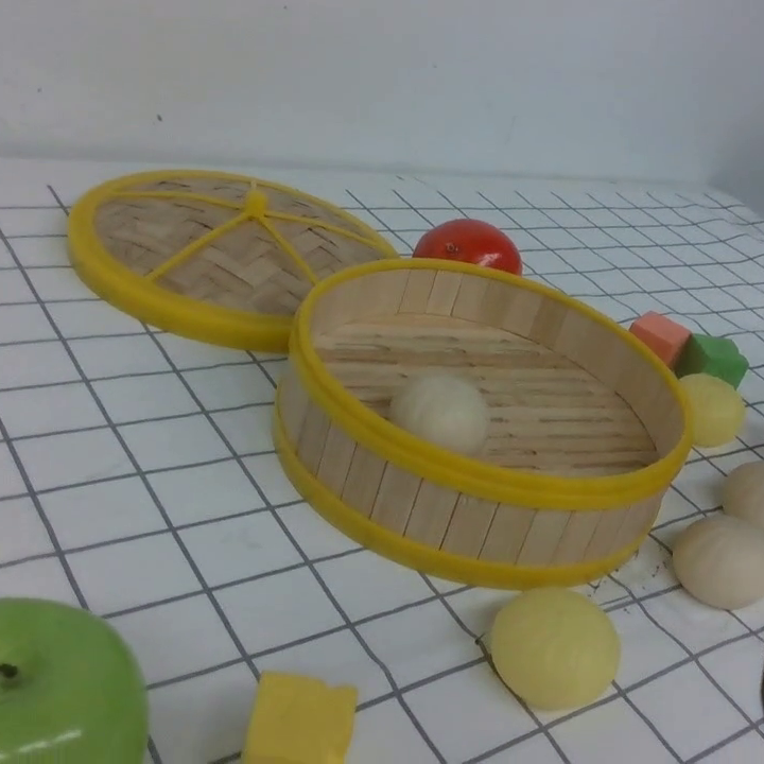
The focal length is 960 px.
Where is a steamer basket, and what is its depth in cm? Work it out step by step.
Pixel: (530, 516)
Edge pixels: (287, 369), (669, 483)
Size in the image = √((669 − 287)² + (483 − 369)²) = 399 px
Physical size ≈ 19.5 cm
Depth = focal length × physical size / size in the image = 960 × 19.5 / 399 = 46.9 cm
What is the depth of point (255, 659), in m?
0.384
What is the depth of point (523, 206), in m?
0.925
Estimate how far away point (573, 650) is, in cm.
39.6
